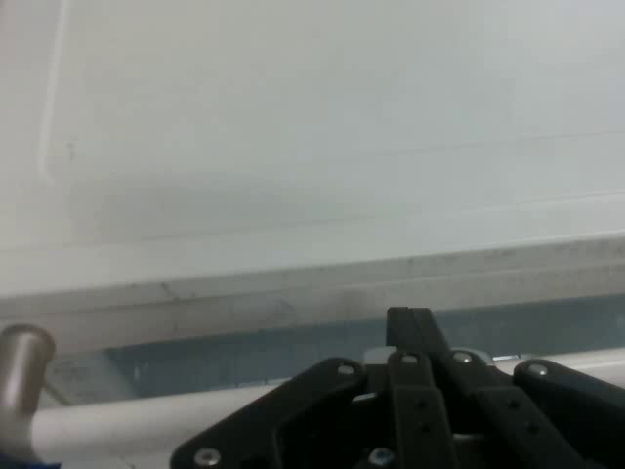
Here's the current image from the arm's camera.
checking depth order, pixel [543, 247] or pixel [20, 41] nearer the camera?
Answer:
Pixel [543, 247]
I'd like to know the distance between pixel [18, 424] and pixel [312, 238]. A rough figure will do. Don't use digits.
Answer:
One hundred twenty-four millimetres
What's the z-distance of pixel [18, 424] from the camera? A rough figure will do. Don't use digits.
Answer:
Two hundred ten millimetres
Tell me the distance between the camera and pixel [400, 407]. A rough figure will do. Don't use digits.
Answer:
One hundred nine millimetres
